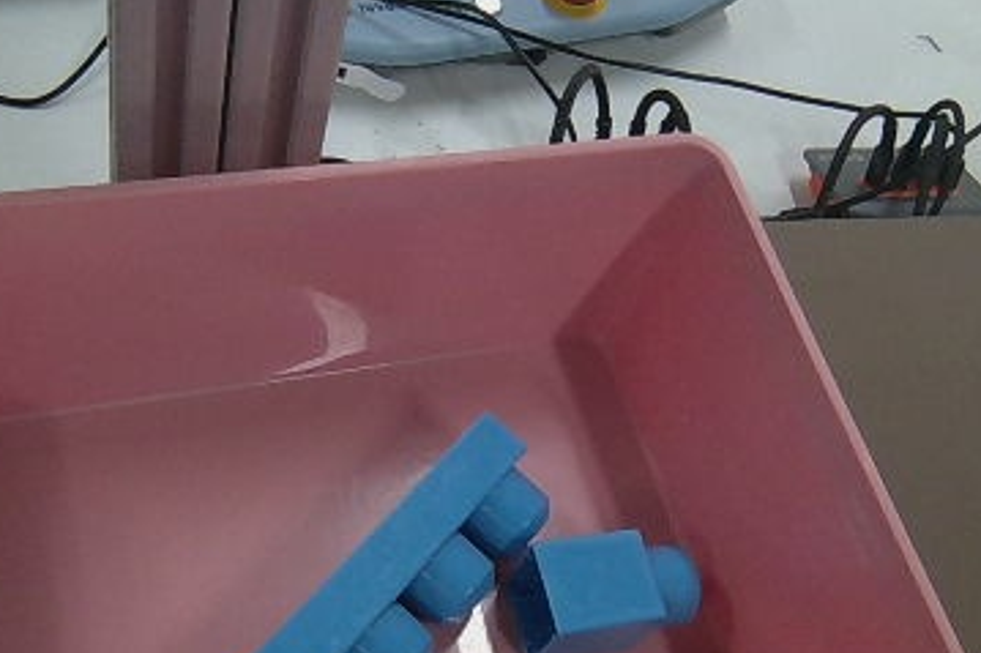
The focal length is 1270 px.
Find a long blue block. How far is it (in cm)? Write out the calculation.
Location: (424, 564)
Edge pixels: (345, 562), (430, 643)
Apparent size = √((430 - 345)² + (643 - 562)²) = 117 px
Real size ≈ 3.6 cm
Depth = focal length · real size / apparent size = 1270 · 3.6 / 117 = 39.1 cm
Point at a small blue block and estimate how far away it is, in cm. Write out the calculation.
Location: (588, 594)
Edge pixels: (512, 610), (697, 573)
Apparent size = √((697 - 512)² + (610 - 573)²) = 189 px
Real size ≈ 6.1 cm
Depth = focal length · real size / apparent size = 1270 · 6.1 / 189 = 41.0 cm
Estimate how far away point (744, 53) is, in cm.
74.5
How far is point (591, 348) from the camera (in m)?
0.478
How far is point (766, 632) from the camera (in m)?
0.411
